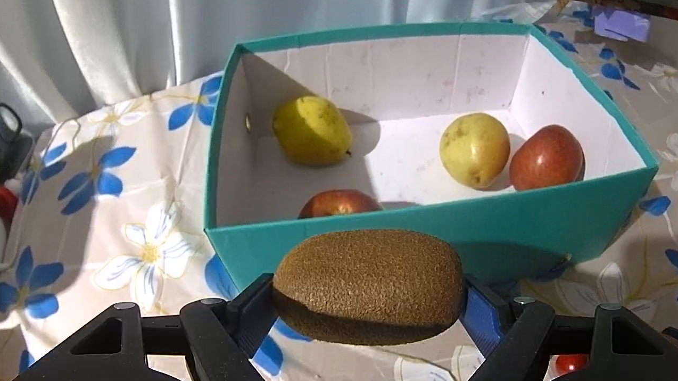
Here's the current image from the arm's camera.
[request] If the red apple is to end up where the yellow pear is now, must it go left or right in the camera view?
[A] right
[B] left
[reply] B
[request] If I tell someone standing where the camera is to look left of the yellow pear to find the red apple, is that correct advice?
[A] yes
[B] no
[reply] B
